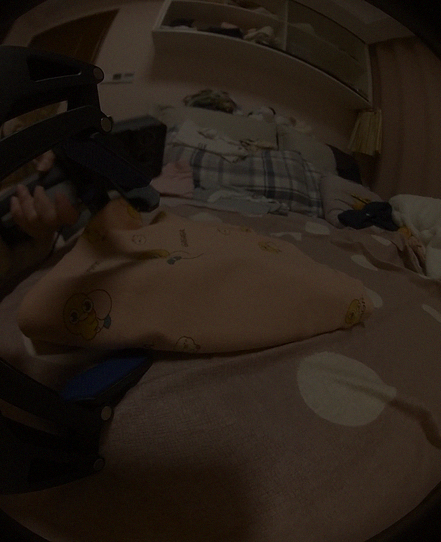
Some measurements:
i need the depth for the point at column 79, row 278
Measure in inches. 3.9 inches
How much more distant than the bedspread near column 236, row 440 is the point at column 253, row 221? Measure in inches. 15.0 inches
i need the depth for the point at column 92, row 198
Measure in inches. 7.2 inches
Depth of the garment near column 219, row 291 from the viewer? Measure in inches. 4.4 inches
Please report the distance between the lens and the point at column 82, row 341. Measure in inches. 3.3 inches
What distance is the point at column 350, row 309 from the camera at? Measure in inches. 5.0 inches
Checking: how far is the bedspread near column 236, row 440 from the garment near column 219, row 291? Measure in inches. 3.0 inches
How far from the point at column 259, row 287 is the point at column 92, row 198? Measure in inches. 7.1 inches
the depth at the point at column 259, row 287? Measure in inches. 4.7 inches
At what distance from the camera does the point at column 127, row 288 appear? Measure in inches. 3.9 inches
